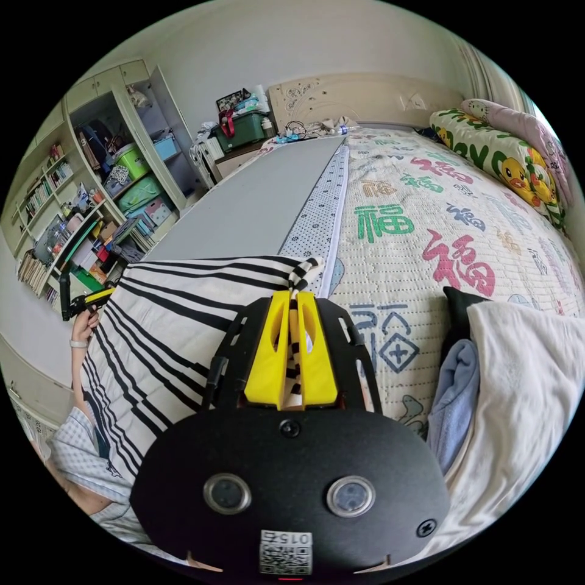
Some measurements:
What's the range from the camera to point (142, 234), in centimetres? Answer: approximately 164.2 centimetres
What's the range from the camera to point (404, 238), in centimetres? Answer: approximately 23.9 centimetres
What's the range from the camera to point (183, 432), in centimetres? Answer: approximately 3.9 centimetres
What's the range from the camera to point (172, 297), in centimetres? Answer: approximately 27.5 centimetres
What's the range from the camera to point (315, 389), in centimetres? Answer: approximately 6.1 centimetres
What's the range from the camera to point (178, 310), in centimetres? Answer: approximately 25.0 centimetres
